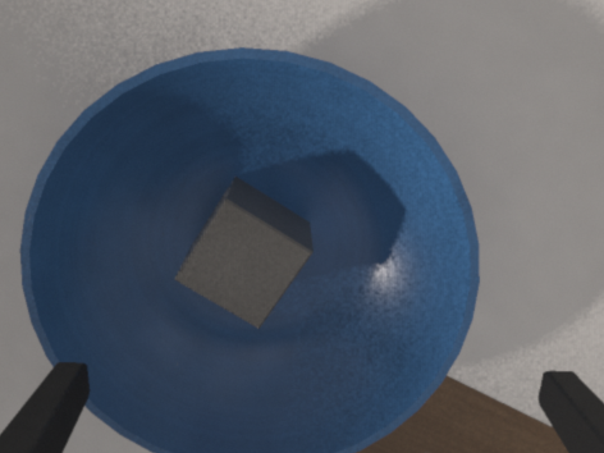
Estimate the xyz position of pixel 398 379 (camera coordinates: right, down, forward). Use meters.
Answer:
(0.035, 0.055, 0.205)

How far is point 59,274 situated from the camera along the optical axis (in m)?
0.190

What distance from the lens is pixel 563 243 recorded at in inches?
8.82

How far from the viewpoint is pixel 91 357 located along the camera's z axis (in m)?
0.199

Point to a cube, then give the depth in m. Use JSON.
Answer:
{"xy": [247, 254], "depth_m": 0.182}

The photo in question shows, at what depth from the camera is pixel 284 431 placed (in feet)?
0.696

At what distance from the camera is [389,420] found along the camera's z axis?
19.9 centimetres

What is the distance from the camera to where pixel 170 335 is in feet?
0.723

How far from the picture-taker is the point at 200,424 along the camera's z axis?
0.211 m

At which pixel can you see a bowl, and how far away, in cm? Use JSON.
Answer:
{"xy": [332, 320], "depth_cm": 22.4}

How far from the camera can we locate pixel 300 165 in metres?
0.207

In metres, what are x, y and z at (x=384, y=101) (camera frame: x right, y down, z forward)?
(0.024, -0.037, 0.164)

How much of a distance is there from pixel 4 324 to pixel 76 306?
0.184 ft
